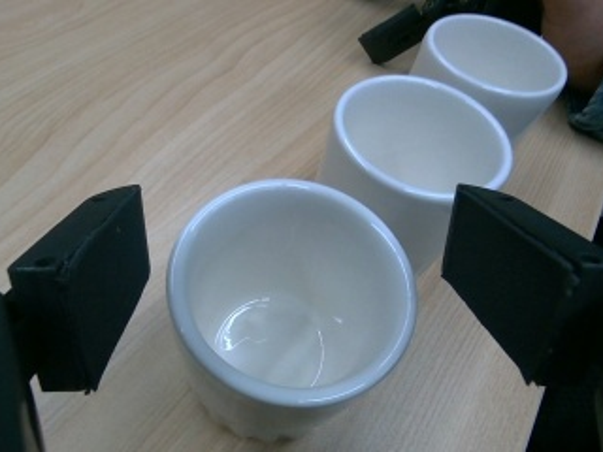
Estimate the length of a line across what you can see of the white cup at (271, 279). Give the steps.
Actual size ≈ 6.1 cm
Endpoints: (217, 198), (351, 398)
Size in pixels = sqrt((351 - 217)^2 + (398 - 198)^2) = 241 px
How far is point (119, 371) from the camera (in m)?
0.15
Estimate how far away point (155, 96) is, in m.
0.24
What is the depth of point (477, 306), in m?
0.09
